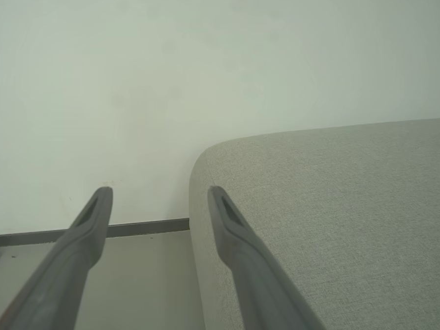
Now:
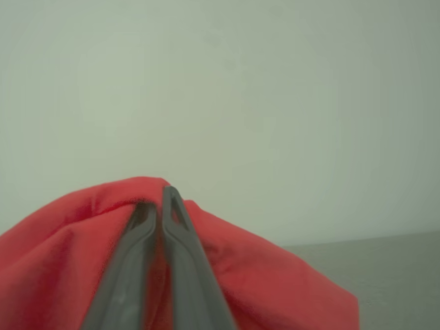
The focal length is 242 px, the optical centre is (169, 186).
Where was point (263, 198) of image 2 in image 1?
[268, 82]
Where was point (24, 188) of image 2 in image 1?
[30, 78]
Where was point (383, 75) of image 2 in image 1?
out of view
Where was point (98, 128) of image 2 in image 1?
[101, 3]
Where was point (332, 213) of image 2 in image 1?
[333, 98]
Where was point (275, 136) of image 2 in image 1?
[286, 11]
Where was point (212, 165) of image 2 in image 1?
[220, 46]
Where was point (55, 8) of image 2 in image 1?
out of view
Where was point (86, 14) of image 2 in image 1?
out of view
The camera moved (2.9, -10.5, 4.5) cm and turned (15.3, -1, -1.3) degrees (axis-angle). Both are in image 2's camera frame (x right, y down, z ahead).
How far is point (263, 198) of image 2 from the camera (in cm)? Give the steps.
Match in image 1: (268, 82)
Lens distortion: small
Corrected for the turn = (268, 82) rotated by (-15.3, 1, 1.3) degrees = (267, 154)
Parallax in y = 154 - 198 = -44 px
Pixels from centre = 154 - 186 = -32 px
Depth = (focal length * move down - pixels from centre * move ahead) / parallax = (242 * (-10.5) - (-32) * 4.5) / (-44) = (-2541 - (-144)) / (-44) = -2397 / (-44) = 54.5 cm
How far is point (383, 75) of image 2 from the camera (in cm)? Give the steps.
Match in image 1: out of view, so can't triangulate
Depth: about 43.9 cm
